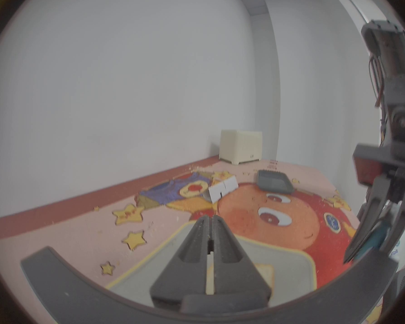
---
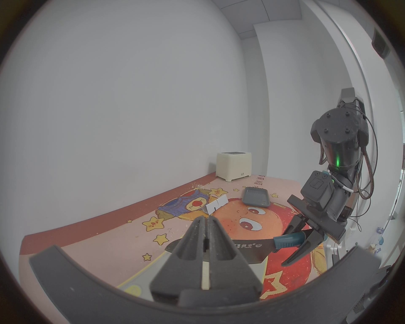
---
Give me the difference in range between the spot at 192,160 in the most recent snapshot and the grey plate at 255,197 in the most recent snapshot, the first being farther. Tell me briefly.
It's 197 millimetres farther away.
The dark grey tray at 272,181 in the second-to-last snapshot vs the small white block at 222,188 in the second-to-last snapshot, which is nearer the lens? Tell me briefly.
The small white block is closest.
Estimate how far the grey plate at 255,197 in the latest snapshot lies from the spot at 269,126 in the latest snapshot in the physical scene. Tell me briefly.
~1171 millimetres
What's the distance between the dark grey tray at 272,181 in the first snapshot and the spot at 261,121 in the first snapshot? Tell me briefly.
Close to 1272 millimetres.
